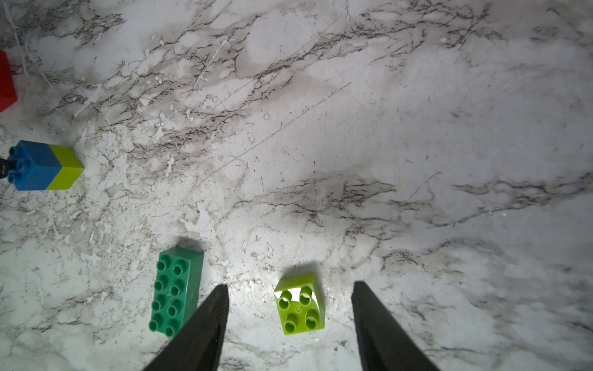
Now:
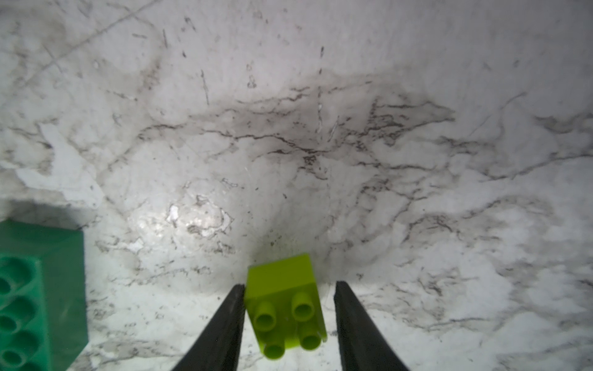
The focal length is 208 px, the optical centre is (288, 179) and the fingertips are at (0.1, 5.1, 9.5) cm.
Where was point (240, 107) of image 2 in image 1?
[277, 190]
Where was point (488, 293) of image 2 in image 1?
[471, 324]
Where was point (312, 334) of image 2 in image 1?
[311, 319]
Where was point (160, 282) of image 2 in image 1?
[234, 287]
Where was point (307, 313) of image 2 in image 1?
[306, 302]
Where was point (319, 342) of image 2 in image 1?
[316, 325]
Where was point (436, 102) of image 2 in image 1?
[382, 181]
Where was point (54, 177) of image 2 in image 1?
[197, 226]
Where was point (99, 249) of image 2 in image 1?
[209, 263]
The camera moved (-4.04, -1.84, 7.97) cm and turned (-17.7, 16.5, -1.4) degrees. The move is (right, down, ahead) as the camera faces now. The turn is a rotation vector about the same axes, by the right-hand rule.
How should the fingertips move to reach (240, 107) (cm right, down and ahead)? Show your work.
In image 1: (277, 190)
Lens distortion: small
With the camera's turn undone = (277, 190) rotated by (17.7, -16.5, 1.4) degrees = (213, 122)
Parallax in x = 213 - 240 = -27 px
Pixels from centre = 213 - 288 = -75 px
Depth = (focal length * move right - pixels from centre * move ahead) / parallax = (208 * (-4.04) - (-75) * 7.97) / (-27) = (-840.32 - (-597.75)) / (-27) = -242.57 / (-27) = 9.0 cm
Right of the camera ~ -2.1 cm
Down from the camera ~ -2.9 cm
Offset = (right, down, depth) - fingertips = (-2.1, -2.9, 9.0) - (0.1, 5.1, 9.5) = (-2.2, -8.0, -0.5) cm
Between the fingers? no
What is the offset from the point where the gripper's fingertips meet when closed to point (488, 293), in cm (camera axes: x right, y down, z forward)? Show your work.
In image 1: (471, 324)
Lens distortion: small
With the camera's turn undone = (471, 324) rotated by (17.7, -16.5, 1.4) degrees = (367, 231)
Parallax in x = 367 - 488 = -121 px
Pixels from centre = 367 - 288 = 79 px
Depth = (focal length * move right - pixels from centre * move ahead) / parallax = (208 * (-4.04) - 79 * 7.97) / (-121) = (-840.32 - 629.63) / (-121) = -1469.95 / (-121) = 12.1 cm
Right of the camera ~ 11.7 cm
Down from the camera ~ 6.2 cm
Offset = (right, down, depth) - fingertips = (11.7, 6.2, 12.1) - (0.1, 5.1, 9.5) = (11.6, 1.1, 2.6) cm
Between the fingers? no
